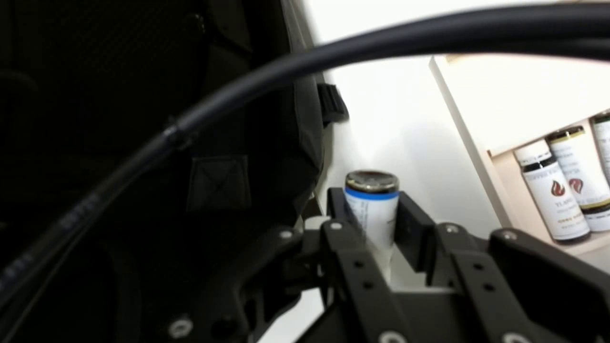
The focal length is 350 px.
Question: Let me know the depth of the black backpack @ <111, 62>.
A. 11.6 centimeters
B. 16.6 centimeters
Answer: B. 16.6 centimeters

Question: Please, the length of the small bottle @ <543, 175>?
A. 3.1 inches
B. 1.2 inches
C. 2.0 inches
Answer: A. 3.1 inches

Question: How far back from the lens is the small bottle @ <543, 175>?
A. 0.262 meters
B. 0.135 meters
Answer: A. 0.262 meters

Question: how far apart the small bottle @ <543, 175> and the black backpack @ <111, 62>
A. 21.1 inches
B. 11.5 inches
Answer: B. 11.5 inches

